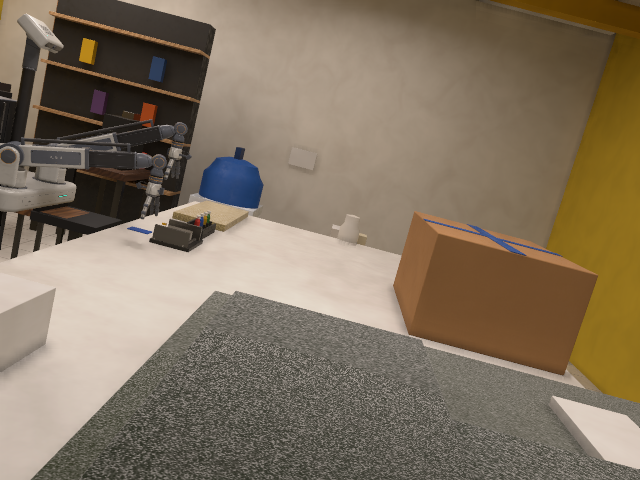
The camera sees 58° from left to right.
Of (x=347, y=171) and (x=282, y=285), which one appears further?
(x=347, y=171)

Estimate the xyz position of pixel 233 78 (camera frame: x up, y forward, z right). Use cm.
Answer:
(185.0, 661.6, -99.1)

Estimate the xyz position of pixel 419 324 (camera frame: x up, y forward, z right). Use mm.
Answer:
(-315, 2153, 371)

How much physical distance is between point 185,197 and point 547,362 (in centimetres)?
538.6

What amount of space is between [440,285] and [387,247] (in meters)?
4.703

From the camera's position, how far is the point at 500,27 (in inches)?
251.27

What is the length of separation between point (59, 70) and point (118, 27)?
0.734m

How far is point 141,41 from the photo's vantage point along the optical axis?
221.25 inches

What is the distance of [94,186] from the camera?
5.860 m

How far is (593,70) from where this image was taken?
20.994 feet

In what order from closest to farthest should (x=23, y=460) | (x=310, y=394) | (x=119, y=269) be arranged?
(x=23, y=460) < (x=310, y=394) < (x=119, y=269)

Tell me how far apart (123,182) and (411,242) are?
3251mm

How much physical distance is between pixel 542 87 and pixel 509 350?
16.786 feet

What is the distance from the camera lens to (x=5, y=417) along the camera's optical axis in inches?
40.15

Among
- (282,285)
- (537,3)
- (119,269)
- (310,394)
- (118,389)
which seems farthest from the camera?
(537,3)

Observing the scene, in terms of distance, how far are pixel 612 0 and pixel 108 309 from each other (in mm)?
5474

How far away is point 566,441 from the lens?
1.427m

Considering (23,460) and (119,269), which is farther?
(119,269)

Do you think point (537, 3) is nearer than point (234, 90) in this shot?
Yes

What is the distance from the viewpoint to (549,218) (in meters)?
6.667

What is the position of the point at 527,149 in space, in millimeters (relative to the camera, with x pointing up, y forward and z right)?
(1028, 6563, 2358)

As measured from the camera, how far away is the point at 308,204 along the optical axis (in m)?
6.788

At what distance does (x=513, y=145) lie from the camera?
6.565m
